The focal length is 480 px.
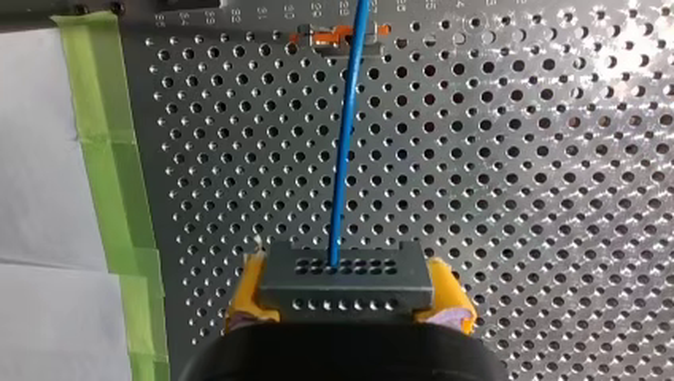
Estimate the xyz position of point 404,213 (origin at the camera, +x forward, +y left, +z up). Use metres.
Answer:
(0.377, -0.052, -0.008)

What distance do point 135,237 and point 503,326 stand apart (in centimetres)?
32.1

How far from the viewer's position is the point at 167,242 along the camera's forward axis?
0.415 meters

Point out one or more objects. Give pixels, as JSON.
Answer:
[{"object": "dark grey connector", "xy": [345, 278]}, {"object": "blue cable", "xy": [342, 159]}, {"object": "small orange-marked clip", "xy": [342, 32]}]

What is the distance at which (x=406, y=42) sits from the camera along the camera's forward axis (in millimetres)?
343

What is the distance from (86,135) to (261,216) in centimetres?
15.9

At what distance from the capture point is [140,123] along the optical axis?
1.267 feet

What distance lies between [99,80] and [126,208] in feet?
0.351

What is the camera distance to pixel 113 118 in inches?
15.30

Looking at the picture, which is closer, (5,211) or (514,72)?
(514,72)

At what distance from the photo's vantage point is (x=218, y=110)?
377 millimetres

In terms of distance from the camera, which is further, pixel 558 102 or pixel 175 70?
pixel 175 70

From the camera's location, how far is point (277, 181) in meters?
0.389

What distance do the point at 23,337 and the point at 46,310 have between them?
0.166 feet

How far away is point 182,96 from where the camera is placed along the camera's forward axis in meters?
0.377

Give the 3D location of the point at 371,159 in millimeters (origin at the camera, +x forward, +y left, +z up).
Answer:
(368, -25, 34)

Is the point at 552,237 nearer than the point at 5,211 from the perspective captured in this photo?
Yes

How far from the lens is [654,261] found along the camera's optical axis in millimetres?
360
